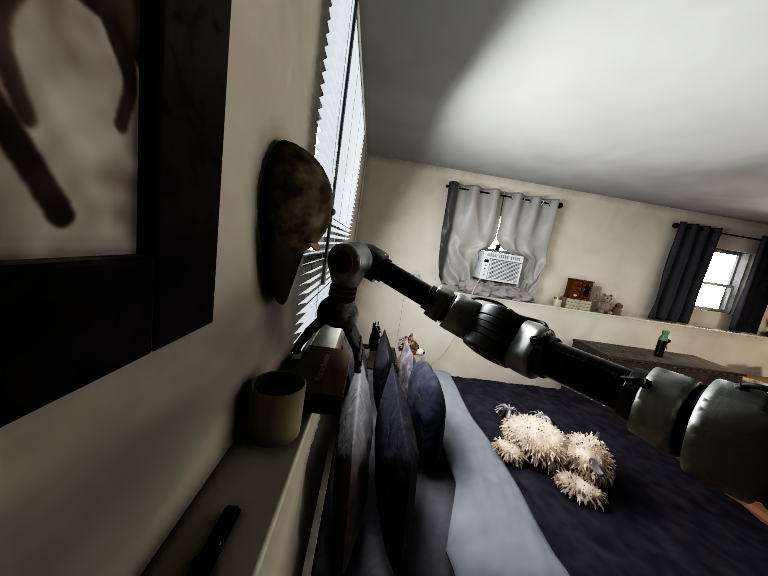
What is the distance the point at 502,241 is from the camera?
8.822 ft

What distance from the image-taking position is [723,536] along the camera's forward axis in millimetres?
1058

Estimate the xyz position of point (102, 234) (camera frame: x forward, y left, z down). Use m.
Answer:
(0.169, 0.172, -0.033)

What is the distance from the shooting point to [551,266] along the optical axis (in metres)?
2.830

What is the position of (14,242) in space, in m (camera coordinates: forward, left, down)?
(0.128, 0.171, -0.021)

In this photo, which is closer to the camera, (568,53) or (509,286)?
(568,53)

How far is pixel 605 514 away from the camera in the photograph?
3.507 ft

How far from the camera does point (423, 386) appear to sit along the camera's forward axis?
3.943ft

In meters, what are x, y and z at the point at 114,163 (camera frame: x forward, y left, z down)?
(0.170, 0.166, -0.077)

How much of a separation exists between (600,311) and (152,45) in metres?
3.565

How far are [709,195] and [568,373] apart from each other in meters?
3.188

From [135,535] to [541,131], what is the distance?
85.32 inches

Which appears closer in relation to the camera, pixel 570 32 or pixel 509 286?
pixel 570 32

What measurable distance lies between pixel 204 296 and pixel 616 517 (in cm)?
159.6

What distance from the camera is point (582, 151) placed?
6.023 ft

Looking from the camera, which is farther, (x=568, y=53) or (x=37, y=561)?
(x=568, y=53)

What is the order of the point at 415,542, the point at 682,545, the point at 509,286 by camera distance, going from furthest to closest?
the point at 509,286, the point at 682,545, the point at 415,542

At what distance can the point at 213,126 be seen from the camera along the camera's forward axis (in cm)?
23.9

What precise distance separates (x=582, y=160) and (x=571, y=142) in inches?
13.68

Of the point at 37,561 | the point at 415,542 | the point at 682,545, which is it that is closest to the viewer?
the point at 37,561

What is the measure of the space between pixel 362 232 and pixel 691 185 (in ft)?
8.713

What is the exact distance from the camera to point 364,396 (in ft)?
3.468

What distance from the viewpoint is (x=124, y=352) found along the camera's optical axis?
0.181 metres
